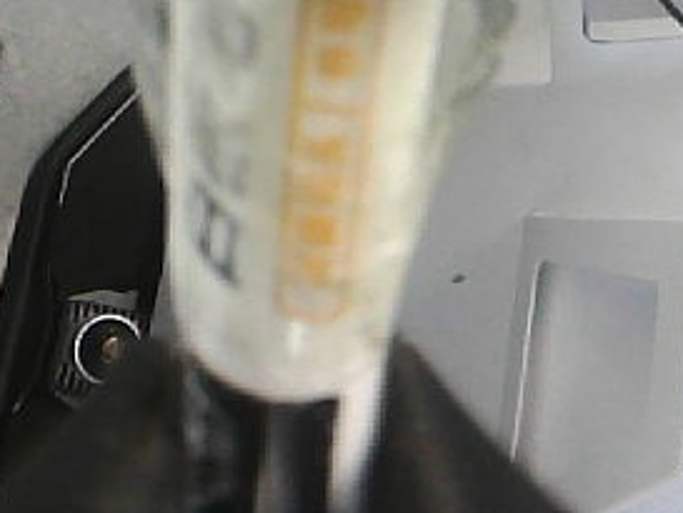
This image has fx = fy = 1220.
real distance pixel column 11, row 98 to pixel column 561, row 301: 649 millimetres.
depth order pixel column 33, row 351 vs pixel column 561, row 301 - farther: Pixel column 33, row 351.
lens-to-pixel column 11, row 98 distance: 1042 millimetres.
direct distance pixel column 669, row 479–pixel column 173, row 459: 286 millimetres.
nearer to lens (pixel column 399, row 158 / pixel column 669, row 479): Pixel column 399, row 158.
